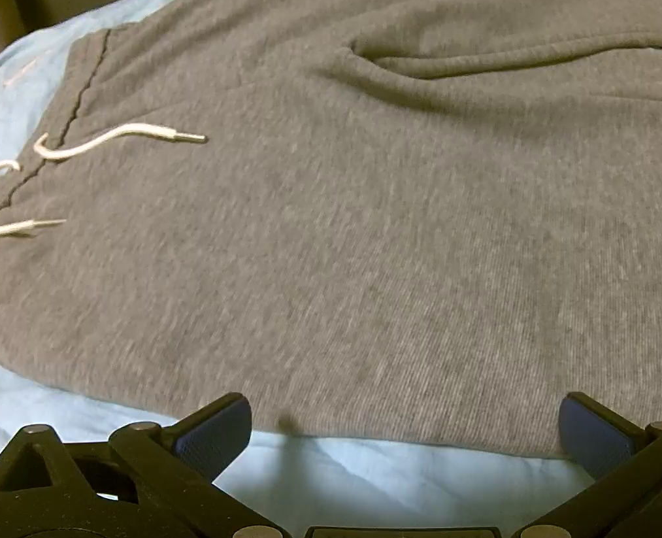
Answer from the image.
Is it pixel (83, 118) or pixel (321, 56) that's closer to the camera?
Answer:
Pixel (321, 56).
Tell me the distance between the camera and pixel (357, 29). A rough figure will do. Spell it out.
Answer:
Two hundred ninety millimetres.
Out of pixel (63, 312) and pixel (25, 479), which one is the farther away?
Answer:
Pixel (63, 312).
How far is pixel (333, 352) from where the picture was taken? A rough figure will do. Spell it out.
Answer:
One hundred ninety millimetres.
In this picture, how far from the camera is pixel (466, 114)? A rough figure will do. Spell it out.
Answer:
Two hundred fifty-two millimetres.
